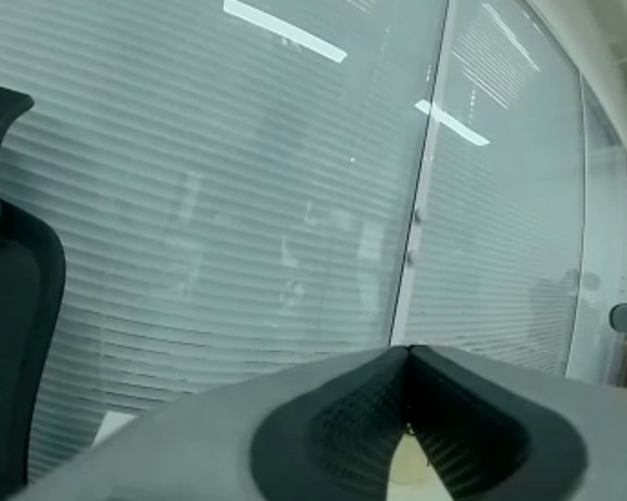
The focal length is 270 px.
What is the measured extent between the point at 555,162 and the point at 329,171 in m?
1.001

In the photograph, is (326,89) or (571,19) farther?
(571,19)

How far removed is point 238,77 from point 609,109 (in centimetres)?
256.6

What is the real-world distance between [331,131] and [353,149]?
5.7 centimetres

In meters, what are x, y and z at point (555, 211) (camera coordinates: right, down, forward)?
(0.946, -0.140, 0.799)

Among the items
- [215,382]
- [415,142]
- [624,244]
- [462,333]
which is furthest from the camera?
[624,244]

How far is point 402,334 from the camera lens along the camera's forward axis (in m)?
0.578

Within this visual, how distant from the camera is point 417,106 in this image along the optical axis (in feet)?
1.854

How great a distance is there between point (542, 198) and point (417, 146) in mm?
633

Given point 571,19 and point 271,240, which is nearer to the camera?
point 271,240

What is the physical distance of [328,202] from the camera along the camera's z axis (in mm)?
525

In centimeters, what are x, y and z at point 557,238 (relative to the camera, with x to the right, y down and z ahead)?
(96.0, -2.4, 81.1)

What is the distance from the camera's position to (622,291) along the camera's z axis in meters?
1.279

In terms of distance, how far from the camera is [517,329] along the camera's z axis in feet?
2.425

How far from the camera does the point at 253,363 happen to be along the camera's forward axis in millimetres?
505

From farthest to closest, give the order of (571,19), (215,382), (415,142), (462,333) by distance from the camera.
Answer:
(571,19) → (462,333) → (415,142) → (215,382)

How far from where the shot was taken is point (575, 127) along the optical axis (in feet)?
2.838

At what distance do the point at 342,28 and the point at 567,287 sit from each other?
4.349ft

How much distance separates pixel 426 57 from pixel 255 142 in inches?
19.41

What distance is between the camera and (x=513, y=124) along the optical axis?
684 millimetres

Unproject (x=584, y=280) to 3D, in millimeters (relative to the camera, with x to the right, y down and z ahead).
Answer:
(1329, 203, 942)

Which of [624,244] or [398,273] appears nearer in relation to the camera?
[398,273]

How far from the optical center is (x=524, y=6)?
714 mm
